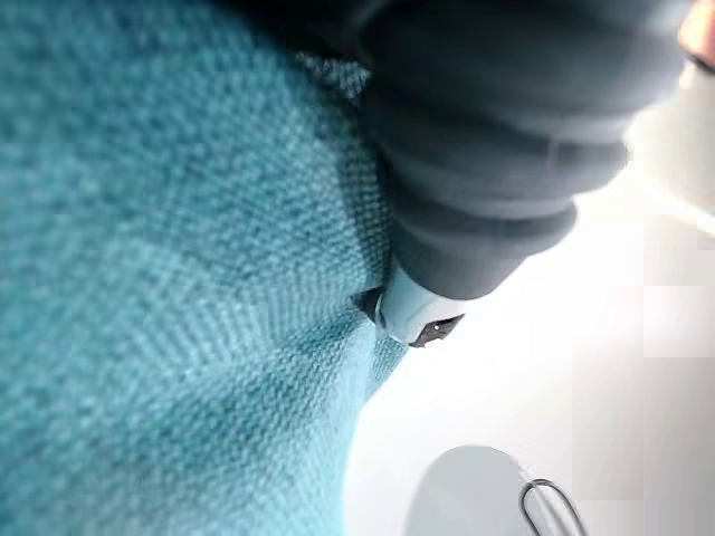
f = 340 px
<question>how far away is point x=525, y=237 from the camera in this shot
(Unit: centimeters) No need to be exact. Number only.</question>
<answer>8</answer>
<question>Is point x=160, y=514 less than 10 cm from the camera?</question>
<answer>Yes.</answer>
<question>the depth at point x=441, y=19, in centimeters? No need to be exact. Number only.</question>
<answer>5</answer>
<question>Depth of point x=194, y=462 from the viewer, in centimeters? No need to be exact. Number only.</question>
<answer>8</answer>
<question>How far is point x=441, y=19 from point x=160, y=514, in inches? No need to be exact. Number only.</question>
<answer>4</answer>
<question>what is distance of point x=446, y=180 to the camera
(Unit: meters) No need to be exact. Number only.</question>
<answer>0.07</answer>
